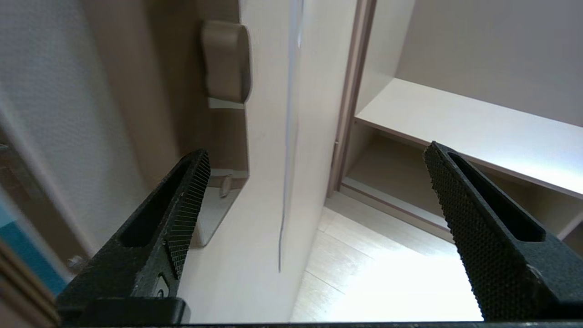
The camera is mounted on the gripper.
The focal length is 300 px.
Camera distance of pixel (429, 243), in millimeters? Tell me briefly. Pixel (429, 243) lies at roughly 1212 millimeters from the camera.
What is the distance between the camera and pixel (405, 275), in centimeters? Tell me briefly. Seen from the camera, pixel (405, 275) lies at a depth of 108.8 centimeters.
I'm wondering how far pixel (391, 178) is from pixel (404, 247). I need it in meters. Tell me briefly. From pixel (404, 247) to pixel (391, 178) it is 0.385 meters.
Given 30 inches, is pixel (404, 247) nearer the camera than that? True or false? false
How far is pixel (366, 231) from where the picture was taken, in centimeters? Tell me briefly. The camera is separated from pixel (366, 231) by 121.8 centimeters.
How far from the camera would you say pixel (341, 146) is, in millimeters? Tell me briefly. Along the camera's viewing axis, pixel (341, 146) is 1178 millimeters out.
